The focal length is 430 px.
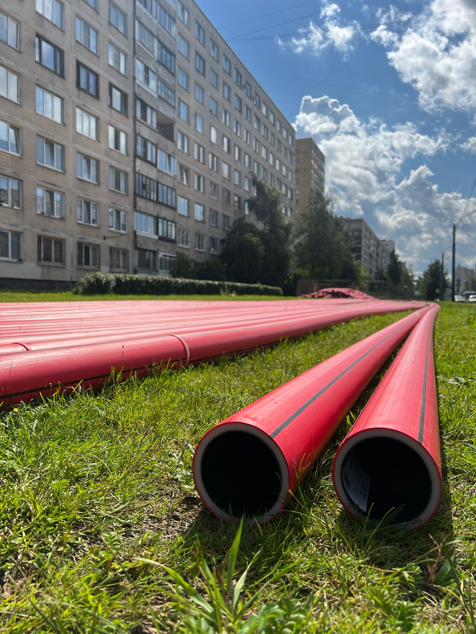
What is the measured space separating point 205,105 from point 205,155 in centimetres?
457

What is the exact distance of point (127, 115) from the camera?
27.5 meters

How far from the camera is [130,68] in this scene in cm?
2772

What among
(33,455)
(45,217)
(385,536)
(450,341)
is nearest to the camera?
(385,536)

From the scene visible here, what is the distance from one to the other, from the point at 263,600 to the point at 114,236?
27.1 meters

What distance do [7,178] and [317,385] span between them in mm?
21871

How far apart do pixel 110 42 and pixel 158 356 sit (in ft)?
96.3

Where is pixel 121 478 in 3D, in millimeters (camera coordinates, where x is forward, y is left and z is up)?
(1608, 439, -610)

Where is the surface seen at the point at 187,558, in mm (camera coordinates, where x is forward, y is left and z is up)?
(1230, 147, -697)

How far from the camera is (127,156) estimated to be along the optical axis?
27.5m

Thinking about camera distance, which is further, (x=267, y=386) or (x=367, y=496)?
(x=267, y=386)

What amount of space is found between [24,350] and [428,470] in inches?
86.7

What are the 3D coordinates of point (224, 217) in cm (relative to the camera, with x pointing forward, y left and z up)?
(4122, 128, 961)

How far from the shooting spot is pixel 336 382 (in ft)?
7.02

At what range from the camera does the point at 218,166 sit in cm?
4025

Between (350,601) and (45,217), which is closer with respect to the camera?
(350,601)

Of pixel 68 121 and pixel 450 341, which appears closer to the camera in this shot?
pixel 450 341

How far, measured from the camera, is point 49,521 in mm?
1316

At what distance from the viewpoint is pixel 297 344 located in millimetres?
4801

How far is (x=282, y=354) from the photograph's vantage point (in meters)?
4.11

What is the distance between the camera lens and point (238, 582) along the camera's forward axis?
1.04 metres

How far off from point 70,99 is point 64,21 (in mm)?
3896

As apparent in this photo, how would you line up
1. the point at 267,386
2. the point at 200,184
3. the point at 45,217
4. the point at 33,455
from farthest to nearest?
the point at 200,184 → the point at 45,217 → the point at 267,386 → the point at 33,455
